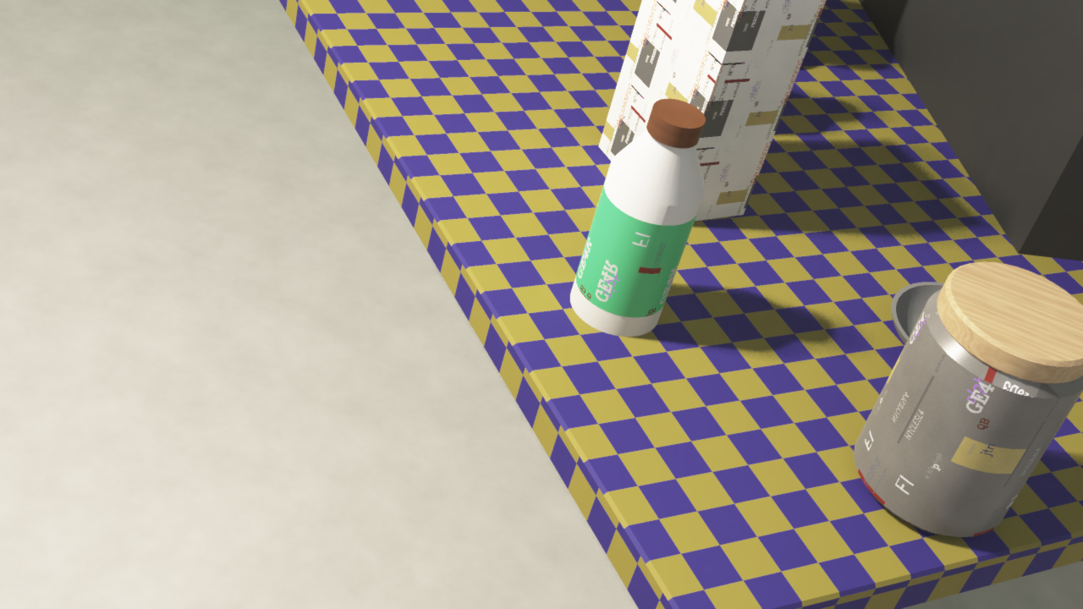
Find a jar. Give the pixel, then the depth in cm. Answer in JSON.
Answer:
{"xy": [973, 399], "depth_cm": 69.9}

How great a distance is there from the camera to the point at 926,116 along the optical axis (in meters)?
1.151

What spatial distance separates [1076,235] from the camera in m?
1.008

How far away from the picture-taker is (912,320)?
90.3 centimetres

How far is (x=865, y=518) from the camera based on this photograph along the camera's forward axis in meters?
0.756

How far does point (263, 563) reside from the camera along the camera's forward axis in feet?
4.602

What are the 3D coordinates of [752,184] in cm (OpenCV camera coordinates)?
(14.3, -8.1, 95.0)

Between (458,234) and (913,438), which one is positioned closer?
(913,438)

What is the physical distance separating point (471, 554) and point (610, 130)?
640 mm

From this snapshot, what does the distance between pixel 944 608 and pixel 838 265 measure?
0.767 m

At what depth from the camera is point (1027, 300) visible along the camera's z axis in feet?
2.360

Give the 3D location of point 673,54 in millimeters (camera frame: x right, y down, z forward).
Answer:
(85, -161, 902)

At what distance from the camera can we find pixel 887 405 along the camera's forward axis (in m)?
0.750

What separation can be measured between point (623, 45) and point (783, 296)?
12.42 inches

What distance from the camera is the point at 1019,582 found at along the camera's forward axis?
1632 mm

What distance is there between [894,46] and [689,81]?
1.341ft

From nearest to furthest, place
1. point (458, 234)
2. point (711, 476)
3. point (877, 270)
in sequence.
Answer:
point (711, 476)
point (458, 234)
point (877, 270)

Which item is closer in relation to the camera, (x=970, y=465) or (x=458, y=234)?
(x=970, y=465)
